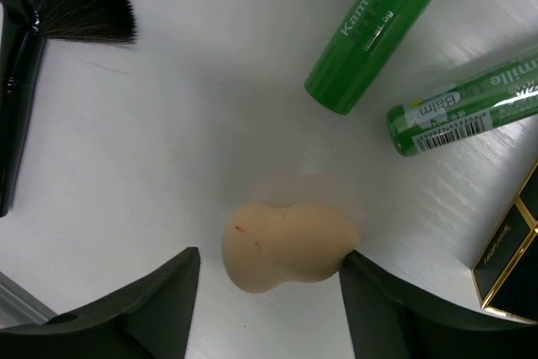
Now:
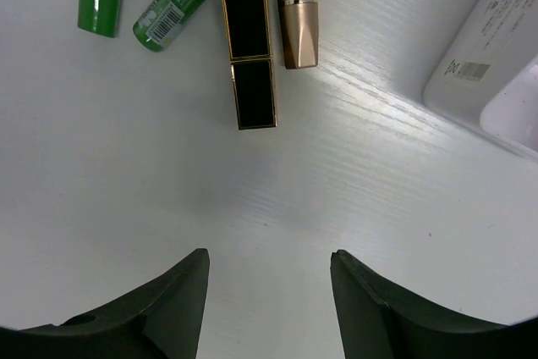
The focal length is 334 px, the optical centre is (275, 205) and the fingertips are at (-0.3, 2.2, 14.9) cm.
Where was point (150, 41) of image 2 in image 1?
[411, 146]
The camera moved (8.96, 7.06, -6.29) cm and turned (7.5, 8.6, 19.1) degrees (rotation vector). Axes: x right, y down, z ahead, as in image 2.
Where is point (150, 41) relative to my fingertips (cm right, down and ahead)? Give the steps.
In image 1: (411, 146)
Lens distortion: small
Corrected for the turn = (411, 146) rotated by (-7.5, -8.6, -19.1) degrees = (336, 161)
Disparity in x = 336 - 150 = 186 px
Pixels from centre = 336 - 275 = 61 px
Depth = (focal length * move right - pixels from centre * move ahead) / disparity = (334 * 8.96 - 61 * (-6.29)) / 186 = (2992.64 - (-383.69)) / 186 = 3376.33 / 186 = 18.2 cm
Right of the camera = (x - centre x) * depth / focal length = (150 - 275) * 18.2 / 334 = -6.8 cm
Down from the camera = (y - centre y) * depth / focal length = (41 - 205) * 18.2 / 334 = -8.9 cm
From the fingertips = (right, down, depth) - fingertips = (-6.8, -8.9, 18.2) - (-0.3, 2.2, 14.9) = (-6.5, -11.1, 3.3) cm
If I closed now, would that point be between the fingertips? no
